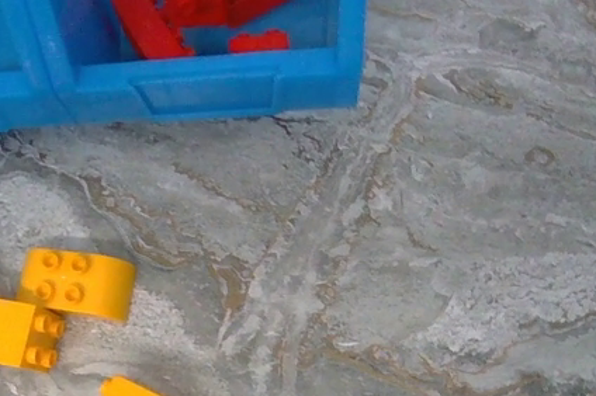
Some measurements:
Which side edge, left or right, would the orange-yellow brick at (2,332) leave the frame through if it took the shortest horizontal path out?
Left.

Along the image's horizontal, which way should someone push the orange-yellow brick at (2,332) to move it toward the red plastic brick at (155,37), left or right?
Right.

